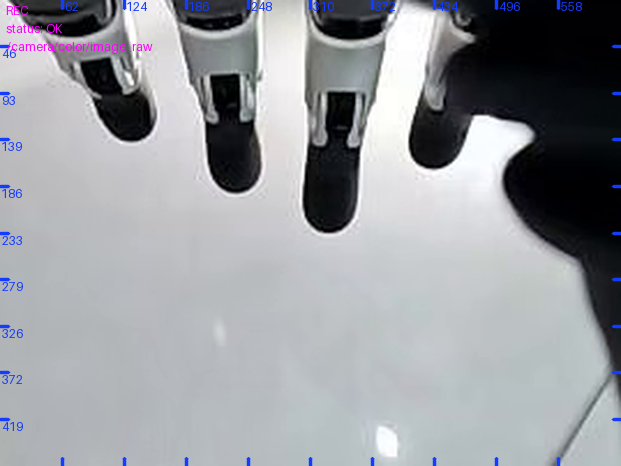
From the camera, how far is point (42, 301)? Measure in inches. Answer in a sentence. It's roughly 24.9 inches from the lens.
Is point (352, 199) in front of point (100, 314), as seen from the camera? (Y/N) Y
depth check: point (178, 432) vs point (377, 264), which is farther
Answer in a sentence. Point (377, 264) is the more distant one.
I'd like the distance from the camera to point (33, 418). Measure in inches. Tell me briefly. Depth: 23.4 inches.
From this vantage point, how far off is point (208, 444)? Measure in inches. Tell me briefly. Estimated at 24.7 inches.
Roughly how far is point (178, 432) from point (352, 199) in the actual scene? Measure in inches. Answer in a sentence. That's roughly 18.6 inches.
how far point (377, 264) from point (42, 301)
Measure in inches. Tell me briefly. About 12.8 inches.
